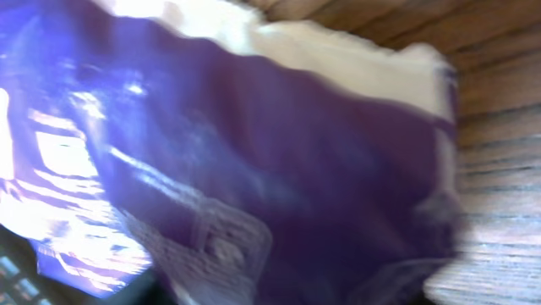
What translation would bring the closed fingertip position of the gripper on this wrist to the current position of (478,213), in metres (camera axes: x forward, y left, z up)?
(-0.017, -0.061, 0.017)

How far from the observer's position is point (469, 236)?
3.23 inches

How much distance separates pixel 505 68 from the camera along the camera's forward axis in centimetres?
6.1

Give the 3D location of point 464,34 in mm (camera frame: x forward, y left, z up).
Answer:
(61, -44, 26)

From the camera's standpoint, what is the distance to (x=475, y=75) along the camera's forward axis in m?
0.064

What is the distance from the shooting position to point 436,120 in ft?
0.226

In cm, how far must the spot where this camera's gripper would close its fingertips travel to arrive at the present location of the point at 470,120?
7.2

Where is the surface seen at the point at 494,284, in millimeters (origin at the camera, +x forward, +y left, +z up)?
(86, -71, -42)

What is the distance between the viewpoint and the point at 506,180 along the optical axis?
71mm

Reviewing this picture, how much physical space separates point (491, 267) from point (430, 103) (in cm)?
5.7

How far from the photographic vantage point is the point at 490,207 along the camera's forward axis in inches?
2.97

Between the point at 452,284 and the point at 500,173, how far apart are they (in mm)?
45

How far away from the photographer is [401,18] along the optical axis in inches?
2.57

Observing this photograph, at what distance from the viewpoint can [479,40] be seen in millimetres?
60

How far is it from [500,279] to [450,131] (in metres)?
0.053

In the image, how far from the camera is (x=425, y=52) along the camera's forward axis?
0.066m

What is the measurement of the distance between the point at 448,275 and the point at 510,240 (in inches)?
0.92

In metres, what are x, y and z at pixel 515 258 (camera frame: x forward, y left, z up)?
(0.079, -0.072, -0.031)
